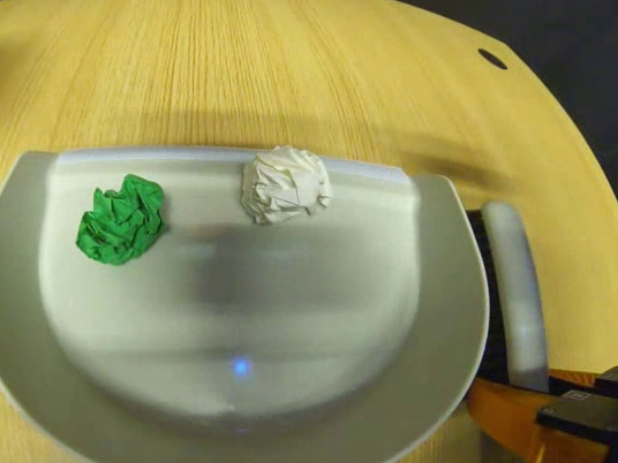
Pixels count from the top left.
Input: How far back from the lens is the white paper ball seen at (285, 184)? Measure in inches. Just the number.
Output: 6.1
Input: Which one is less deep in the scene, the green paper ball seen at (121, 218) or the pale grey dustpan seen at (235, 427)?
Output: pale grey dustpan
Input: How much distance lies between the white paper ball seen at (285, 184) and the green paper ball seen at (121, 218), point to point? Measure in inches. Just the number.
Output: 2.8
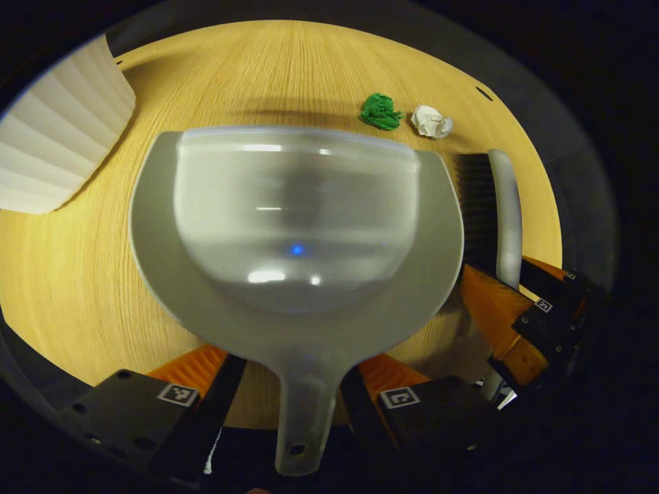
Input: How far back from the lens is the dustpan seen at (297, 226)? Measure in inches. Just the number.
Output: 6.9
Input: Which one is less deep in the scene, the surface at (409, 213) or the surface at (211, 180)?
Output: surface at (211, 180)
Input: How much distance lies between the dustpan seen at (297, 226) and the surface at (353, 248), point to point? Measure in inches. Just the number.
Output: 2.0
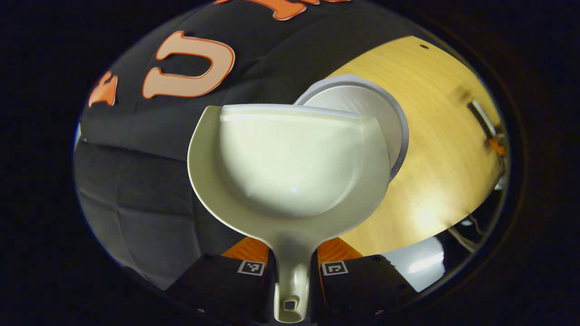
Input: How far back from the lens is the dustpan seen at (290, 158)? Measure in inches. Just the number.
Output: 5.9
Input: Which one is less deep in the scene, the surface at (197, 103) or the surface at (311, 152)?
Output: surface at (311, 152)
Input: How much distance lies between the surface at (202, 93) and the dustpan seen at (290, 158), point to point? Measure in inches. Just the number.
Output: 10.6
